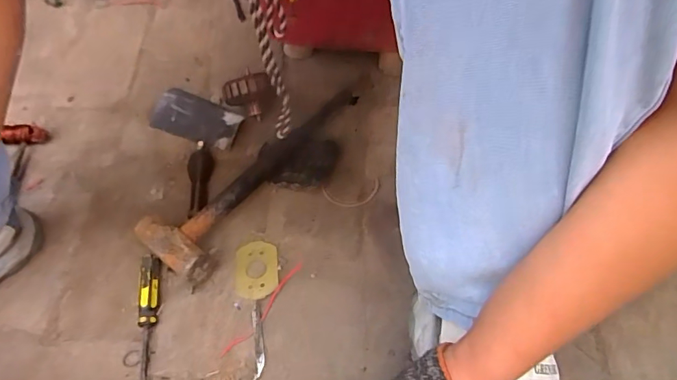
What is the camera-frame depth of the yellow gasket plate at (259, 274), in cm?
53.0
